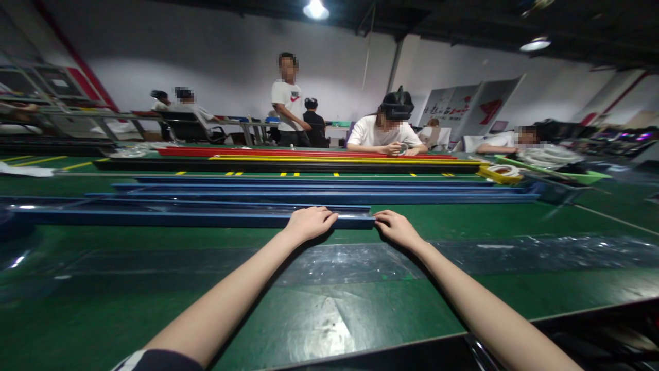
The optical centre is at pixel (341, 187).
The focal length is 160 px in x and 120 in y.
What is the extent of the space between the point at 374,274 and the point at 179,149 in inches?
48.53

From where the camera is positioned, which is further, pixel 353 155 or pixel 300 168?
pixel 353 155

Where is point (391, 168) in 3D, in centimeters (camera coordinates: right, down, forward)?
(25.3, -12.7, 83.1)

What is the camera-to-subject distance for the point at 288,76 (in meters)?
1.673

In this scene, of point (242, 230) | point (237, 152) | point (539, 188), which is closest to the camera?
point (242, 230)

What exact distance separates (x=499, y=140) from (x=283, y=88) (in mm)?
2308

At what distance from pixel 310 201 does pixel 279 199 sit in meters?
0.084

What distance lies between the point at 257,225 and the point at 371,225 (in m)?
0.266

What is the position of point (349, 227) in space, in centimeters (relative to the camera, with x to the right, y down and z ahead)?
(1.9, 12.4, 38.3)

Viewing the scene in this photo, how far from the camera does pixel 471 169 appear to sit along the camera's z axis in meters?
0.988

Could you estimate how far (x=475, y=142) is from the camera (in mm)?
2040

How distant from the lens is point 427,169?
2.900 feet

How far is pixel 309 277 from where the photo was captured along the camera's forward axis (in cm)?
26.7

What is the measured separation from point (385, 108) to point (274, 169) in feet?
2.664

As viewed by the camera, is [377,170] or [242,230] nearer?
[242,230]

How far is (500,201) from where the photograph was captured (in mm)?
574

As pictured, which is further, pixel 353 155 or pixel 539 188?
pixel 353 155

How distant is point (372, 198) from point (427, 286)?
0.285 m

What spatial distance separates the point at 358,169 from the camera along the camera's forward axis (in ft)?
2.607

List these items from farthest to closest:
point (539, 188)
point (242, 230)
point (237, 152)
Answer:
point (237, 152), point (539, 188), point (242, 230)

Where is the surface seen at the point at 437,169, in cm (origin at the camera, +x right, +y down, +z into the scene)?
(52.8, -12.8, 90.3)

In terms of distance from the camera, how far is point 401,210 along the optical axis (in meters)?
0.493

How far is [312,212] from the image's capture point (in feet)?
1.103
